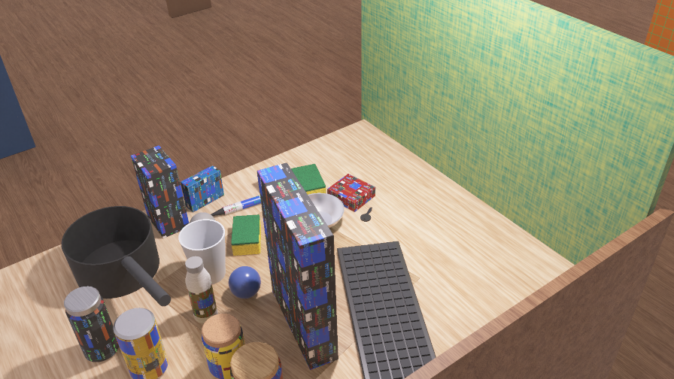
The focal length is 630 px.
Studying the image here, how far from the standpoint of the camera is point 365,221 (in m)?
1.39

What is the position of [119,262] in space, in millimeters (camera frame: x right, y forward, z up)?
(-405, 1184, -137)

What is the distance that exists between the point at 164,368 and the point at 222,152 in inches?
72.40

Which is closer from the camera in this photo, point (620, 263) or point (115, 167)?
point (620, 263)

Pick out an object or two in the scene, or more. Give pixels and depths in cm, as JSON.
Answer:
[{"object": "marker", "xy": [238, 206], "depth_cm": 141.6}, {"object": "cup", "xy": [205, 238], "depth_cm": 126.3}, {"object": "ball", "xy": [244, 282], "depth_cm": 118.2}, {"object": "keyboard", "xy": [384, 311], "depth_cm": 116.5}]

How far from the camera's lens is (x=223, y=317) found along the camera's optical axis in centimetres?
105.6

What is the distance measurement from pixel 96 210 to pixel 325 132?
5.725 ft

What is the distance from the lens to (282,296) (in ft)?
3.76

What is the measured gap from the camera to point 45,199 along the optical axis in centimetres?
261.3

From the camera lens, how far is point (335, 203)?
1.40 metres

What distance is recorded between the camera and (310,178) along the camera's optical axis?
57.86 inches

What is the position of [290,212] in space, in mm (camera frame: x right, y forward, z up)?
(-70, 964, -35)

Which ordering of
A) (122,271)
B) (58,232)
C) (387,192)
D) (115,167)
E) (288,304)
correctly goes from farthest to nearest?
1. (115,167)
2. (58,232)
3. (387,192)
4. (122,271)
5. (288,304)

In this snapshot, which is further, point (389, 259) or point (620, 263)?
point (389, 259)

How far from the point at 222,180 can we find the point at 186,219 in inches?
6.92

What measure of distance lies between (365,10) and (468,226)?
575mm

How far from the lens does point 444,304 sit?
3.930 feet

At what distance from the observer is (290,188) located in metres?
1.01
